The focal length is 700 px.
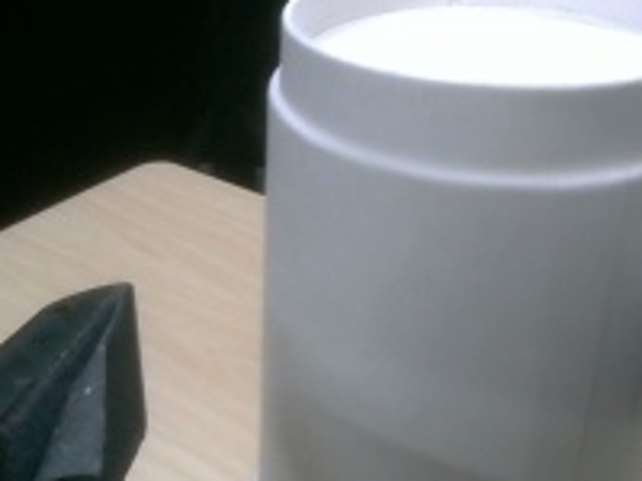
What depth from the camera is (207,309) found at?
0.456 m

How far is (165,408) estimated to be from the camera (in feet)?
1.256

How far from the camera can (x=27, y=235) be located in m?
0.537

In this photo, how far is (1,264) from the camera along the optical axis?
50.8 cm

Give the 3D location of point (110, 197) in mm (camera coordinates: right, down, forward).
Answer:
(-173, -35, 584)

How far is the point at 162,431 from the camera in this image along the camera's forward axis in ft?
1.213

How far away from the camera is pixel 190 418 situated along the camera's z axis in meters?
0.376

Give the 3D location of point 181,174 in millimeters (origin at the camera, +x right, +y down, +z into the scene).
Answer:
(-121, -57, 614)

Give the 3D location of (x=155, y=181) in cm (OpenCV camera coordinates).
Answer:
(-14.1, -5.0, 60.8)

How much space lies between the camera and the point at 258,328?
439 millimetres

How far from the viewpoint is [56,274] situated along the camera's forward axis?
496mm

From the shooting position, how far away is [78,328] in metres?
0.081
